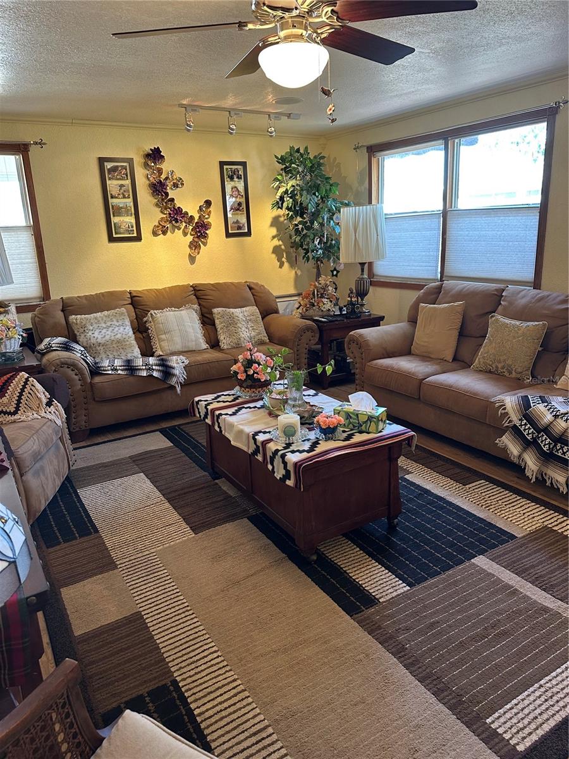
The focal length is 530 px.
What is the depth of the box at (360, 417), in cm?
266.9
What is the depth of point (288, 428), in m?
2.371
